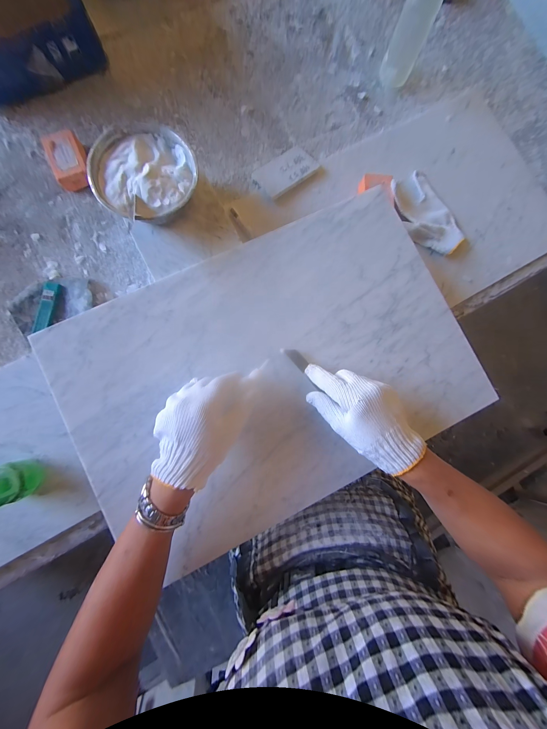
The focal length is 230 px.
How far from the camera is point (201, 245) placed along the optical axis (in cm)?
37.5

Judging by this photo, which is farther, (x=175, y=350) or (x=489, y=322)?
(x=489, y=322)

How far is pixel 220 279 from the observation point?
1.184 feet

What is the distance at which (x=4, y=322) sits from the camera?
0.424 meters

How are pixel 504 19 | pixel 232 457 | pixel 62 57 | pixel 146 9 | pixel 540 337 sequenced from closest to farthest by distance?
pixel 232 457, pixel 62 57, pixel 146 9, pixel 504 19, pixel 540 337

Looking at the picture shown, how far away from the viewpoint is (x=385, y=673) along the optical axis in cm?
16.8

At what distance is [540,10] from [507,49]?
5.379 feet

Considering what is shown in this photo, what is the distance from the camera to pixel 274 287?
14.42 inches

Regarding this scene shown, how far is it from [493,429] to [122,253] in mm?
1935

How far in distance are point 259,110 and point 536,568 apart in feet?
2.779

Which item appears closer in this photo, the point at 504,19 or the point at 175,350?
the point at 175,350

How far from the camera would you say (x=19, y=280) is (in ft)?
1.419

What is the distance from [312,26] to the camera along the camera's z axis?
518 millimetres

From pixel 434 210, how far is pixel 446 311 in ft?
0.869

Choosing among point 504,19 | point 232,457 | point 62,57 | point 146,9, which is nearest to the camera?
point 232,457

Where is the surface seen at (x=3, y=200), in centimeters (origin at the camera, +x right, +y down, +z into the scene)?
(-51.6, -31.3, 44.4)

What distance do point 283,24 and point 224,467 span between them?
0.924 meters

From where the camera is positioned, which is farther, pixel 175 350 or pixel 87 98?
pixel 87 98

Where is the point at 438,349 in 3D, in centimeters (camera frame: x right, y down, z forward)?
(26.3, -2.4, 37.0)

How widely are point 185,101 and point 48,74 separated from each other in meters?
0.243

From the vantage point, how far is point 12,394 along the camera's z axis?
410mm

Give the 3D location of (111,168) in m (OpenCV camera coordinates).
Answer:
(-0.228, -0.275, 0.326)

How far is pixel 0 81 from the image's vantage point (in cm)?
41.7
